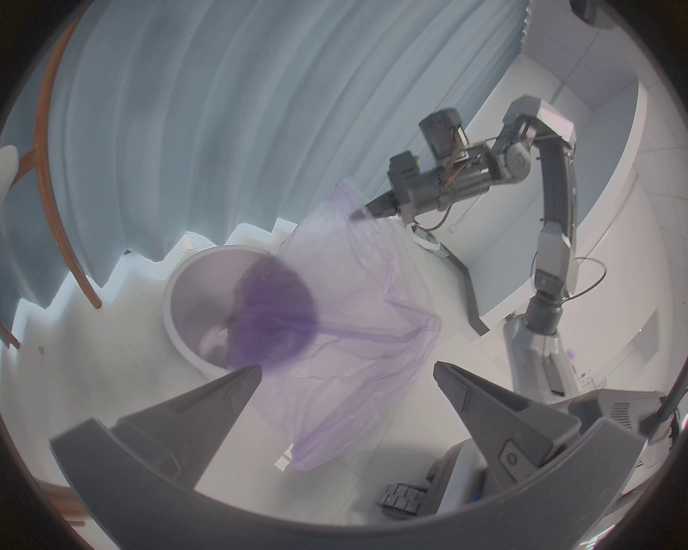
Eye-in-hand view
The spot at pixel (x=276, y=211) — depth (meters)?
0.650 m.
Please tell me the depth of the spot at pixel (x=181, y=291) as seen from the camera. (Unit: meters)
0.221 m.
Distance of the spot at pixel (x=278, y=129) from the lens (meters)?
0.451 m.
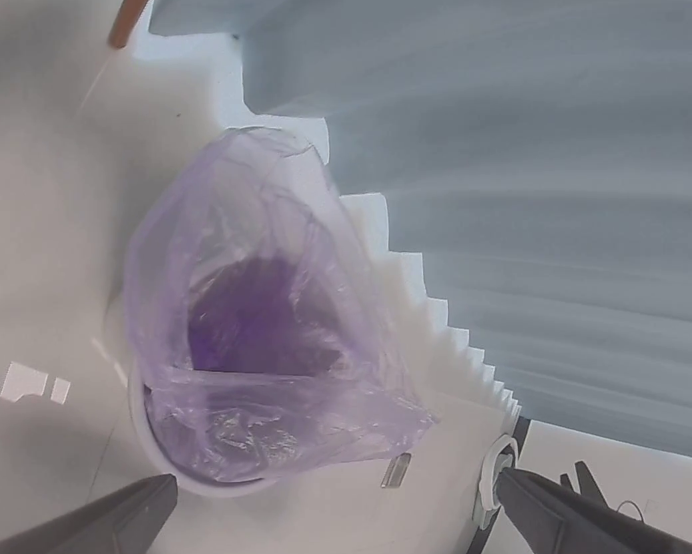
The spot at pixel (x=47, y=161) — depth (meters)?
0.314 m.
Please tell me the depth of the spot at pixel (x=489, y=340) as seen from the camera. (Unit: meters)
0.987 m.
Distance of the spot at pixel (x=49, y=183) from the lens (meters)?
0.319 m.
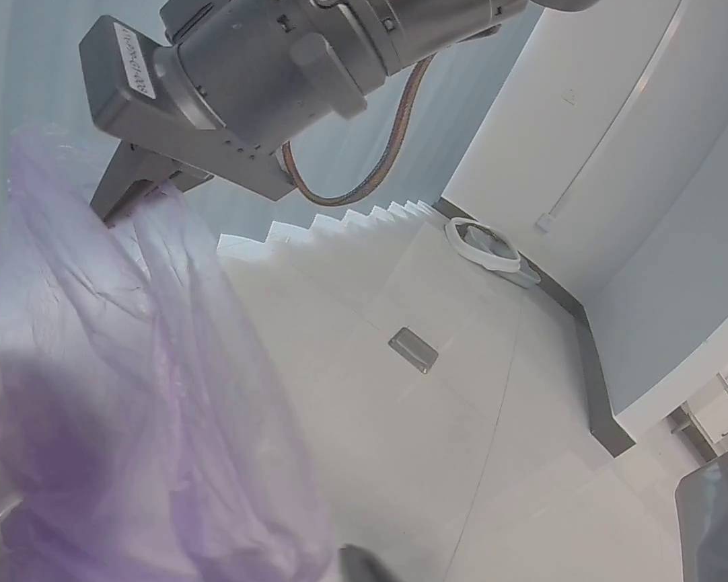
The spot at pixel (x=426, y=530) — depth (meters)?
0.472 m.
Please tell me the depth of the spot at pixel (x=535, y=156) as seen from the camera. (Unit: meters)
1.860 m.
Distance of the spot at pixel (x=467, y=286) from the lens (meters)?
1.393 m.
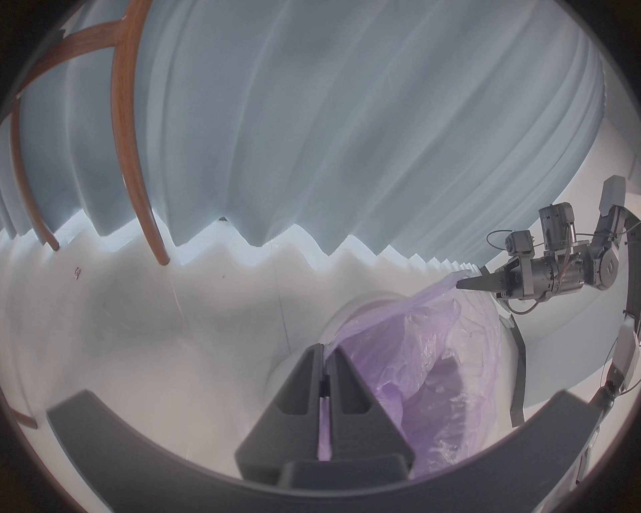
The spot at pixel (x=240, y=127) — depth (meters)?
0.239 m.
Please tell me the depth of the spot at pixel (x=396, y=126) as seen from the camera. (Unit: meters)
0.259 m.
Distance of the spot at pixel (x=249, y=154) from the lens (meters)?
0.263 m.
